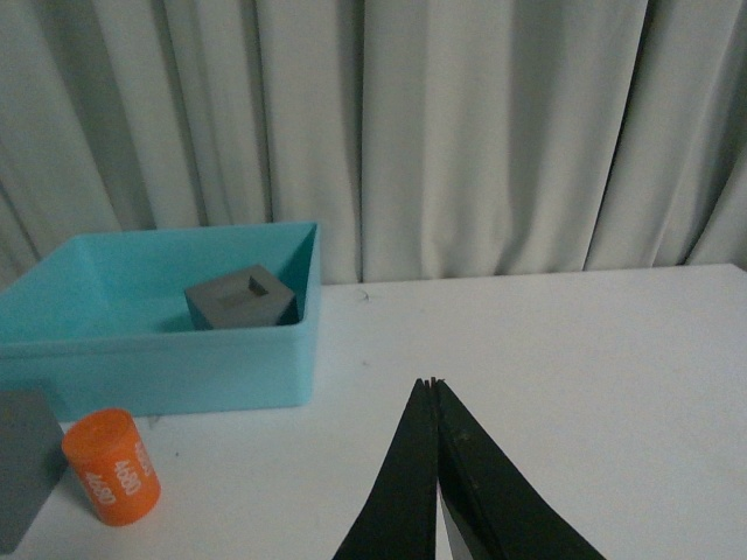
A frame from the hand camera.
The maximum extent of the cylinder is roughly 9.3cm.
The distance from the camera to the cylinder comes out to 32.9cm.
